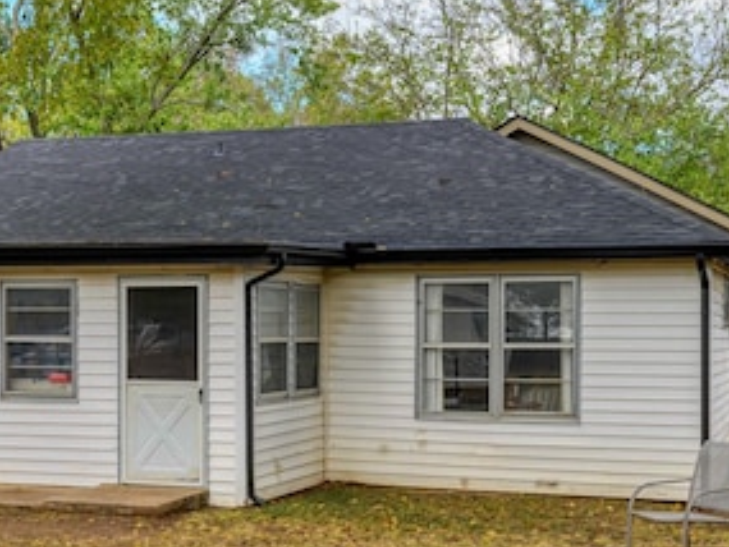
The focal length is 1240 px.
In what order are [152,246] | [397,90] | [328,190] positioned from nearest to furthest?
[152,246] < [328,190] < [397,90]

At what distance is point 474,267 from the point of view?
12000 mm

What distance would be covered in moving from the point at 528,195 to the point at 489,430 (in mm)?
2547

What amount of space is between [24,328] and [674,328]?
20.0 feet

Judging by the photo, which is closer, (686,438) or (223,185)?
(686,438)

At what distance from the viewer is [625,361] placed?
38.7ft

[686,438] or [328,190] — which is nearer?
[686,438]

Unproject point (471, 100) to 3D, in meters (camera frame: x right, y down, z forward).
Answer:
(2.25, -3.64, 26.94)

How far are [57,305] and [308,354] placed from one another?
2.51 meters

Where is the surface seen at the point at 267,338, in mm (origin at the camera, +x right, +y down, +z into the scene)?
(-900, 603, 11449)

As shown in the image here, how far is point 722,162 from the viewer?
26.4 m

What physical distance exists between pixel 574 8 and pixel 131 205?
49.4 ft

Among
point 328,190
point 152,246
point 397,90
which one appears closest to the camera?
point 152,246

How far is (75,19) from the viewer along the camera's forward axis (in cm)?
1293

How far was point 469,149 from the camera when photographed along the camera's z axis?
14.4 meters

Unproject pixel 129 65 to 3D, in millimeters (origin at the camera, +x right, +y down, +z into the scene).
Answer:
(-4774, -4219, 25195)

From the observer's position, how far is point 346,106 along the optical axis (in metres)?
29.2

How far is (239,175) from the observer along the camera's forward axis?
14484 mm

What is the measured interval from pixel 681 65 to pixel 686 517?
20.2 meters

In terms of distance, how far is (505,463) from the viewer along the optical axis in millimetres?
12007

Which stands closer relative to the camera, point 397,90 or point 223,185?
point 223,185

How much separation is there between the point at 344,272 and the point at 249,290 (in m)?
1.63

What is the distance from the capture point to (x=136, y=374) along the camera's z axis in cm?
1142
